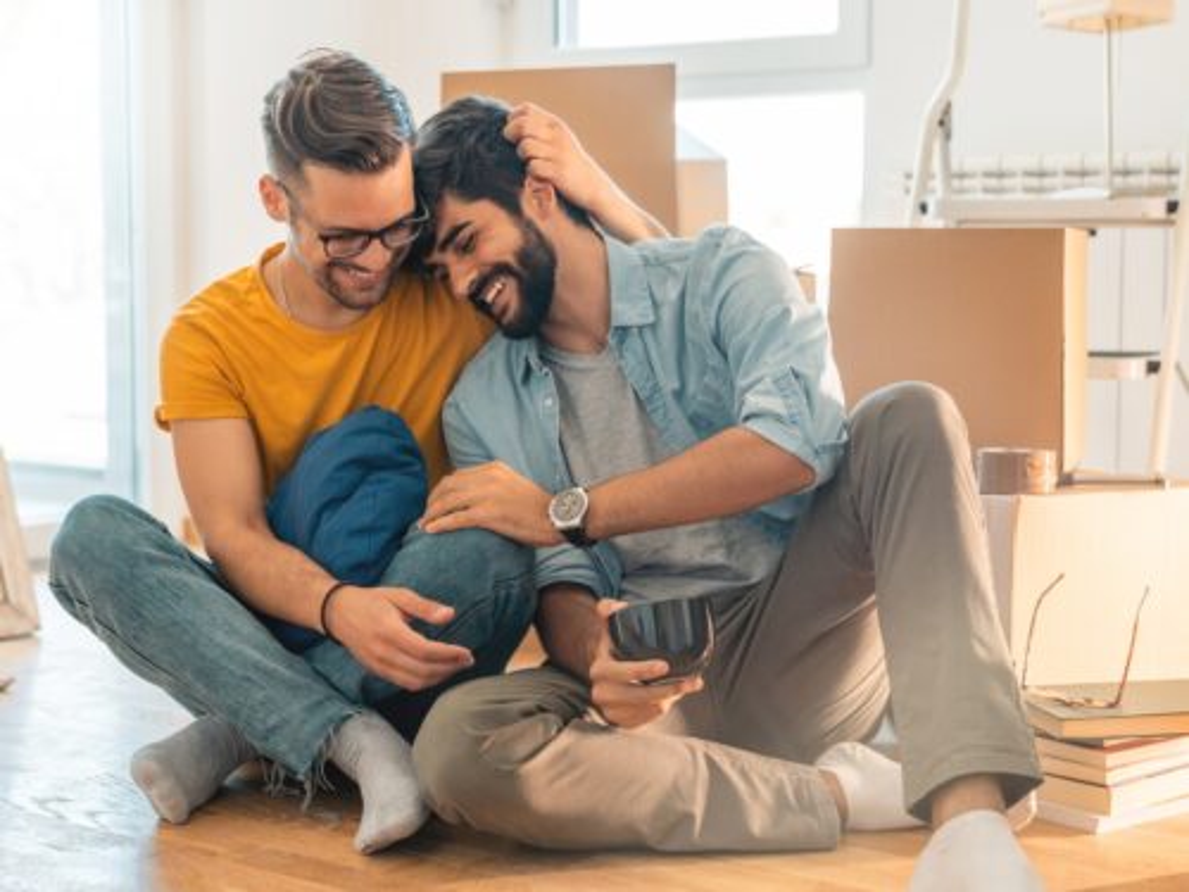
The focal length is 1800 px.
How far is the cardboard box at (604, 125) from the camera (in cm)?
264.8
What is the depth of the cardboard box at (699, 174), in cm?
277.5
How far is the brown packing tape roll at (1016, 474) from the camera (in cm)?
216.0
